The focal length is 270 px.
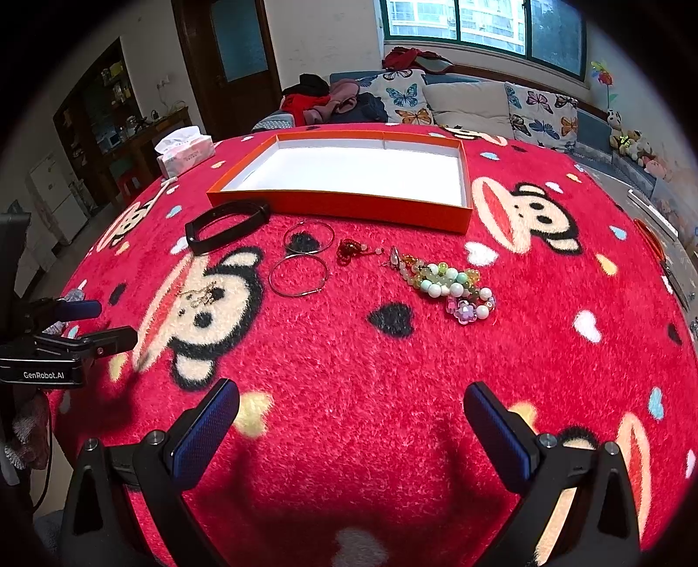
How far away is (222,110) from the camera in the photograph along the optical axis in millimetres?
1888

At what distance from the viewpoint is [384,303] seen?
0.19 metres

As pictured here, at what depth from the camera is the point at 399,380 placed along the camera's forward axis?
15.3cm

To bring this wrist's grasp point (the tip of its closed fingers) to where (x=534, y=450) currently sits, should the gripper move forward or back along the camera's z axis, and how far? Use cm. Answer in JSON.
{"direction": "back", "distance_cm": 7.3}

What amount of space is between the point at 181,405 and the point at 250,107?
266.5 centimetres

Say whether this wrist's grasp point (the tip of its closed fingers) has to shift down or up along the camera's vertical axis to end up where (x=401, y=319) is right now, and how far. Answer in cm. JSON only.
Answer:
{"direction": "up", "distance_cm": 2.5}

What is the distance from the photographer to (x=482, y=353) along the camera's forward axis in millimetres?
158

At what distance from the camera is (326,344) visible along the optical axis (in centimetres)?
17.4

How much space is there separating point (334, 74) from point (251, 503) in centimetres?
217.4

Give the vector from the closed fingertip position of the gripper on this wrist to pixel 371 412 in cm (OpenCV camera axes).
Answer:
(1.1, 2.7, 1.4)

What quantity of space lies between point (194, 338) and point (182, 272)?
93 mm

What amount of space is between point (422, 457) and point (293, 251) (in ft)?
0.63

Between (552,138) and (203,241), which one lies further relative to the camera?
(552,138)

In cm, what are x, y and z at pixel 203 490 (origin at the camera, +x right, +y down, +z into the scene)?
(-9.0, 11.6, 11.6)

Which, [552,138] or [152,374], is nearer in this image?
[152,374]

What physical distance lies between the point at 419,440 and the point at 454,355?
0.193 ft

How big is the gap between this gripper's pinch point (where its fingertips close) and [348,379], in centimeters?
3.0

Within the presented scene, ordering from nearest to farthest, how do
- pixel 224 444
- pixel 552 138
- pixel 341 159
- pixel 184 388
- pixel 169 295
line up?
pixel 224 444 < pixel 184 388 < pixel 169 295 < pixel 341 159 < pixel 552 138

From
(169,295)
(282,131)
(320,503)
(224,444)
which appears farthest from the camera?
(282,131)

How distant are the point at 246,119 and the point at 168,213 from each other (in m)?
2.40

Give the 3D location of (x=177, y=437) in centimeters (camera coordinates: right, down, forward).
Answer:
(-5.4, 4.3, 6.4)

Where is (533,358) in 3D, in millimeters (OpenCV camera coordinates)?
(124, 38, 147)

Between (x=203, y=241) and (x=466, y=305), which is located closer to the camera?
(x=466, y=305)

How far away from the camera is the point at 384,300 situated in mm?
196

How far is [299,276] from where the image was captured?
21.5 cm

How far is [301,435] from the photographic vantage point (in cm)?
13.8

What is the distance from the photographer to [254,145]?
0.47 metres
